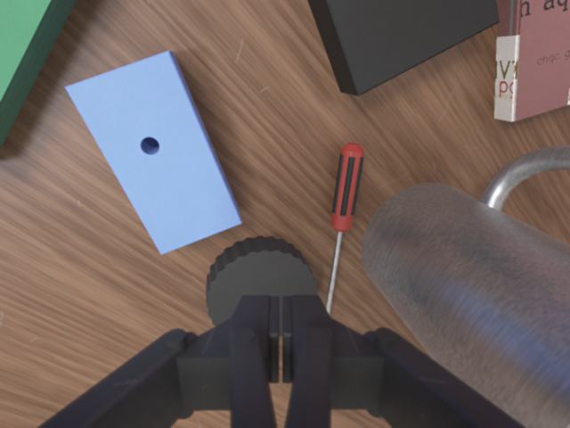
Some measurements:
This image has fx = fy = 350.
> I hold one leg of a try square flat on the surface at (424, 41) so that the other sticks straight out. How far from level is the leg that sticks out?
90°.
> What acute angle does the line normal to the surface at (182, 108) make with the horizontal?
90°.
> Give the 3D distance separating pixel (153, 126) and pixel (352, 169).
3 inches.
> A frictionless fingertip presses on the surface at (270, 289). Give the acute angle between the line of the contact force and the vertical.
0°.
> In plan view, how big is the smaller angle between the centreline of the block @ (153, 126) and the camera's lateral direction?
72°.
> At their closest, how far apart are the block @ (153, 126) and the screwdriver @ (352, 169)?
2 inches.
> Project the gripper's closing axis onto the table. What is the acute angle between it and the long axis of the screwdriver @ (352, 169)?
86°.
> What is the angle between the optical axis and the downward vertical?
27°.
